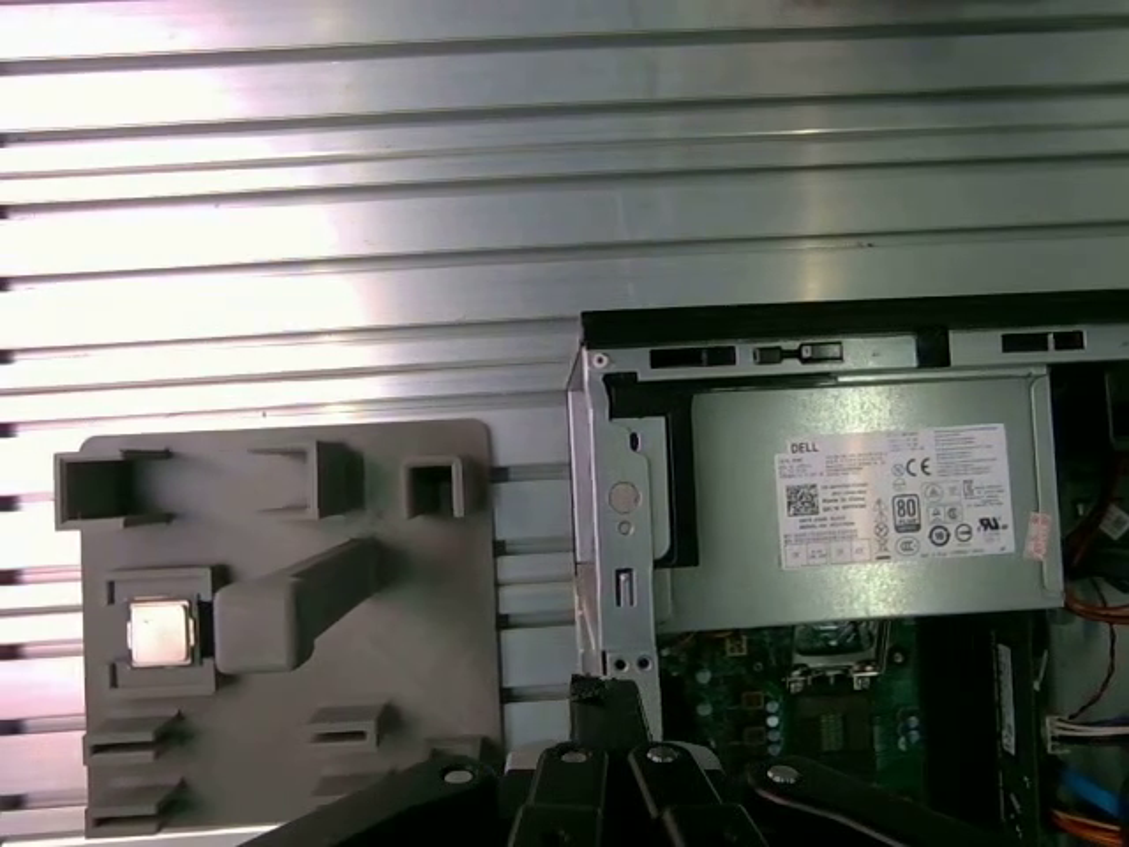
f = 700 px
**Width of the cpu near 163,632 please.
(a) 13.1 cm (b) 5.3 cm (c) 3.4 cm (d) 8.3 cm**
c

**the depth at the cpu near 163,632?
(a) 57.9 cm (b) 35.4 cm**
b

